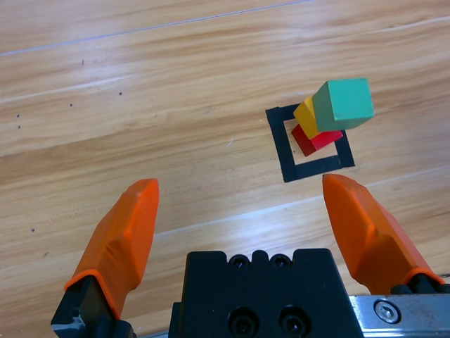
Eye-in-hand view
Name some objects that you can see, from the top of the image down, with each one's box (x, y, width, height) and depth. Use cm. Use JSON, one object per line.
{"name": "green cube", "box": [313, 78, 62, 54], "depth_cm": 26.1}
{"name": "yellow cube", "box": [294, 96, 25, 43], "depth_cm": 31.3}
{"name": "red cube", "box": [292, 125, 51, 31], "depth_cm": 35.1}

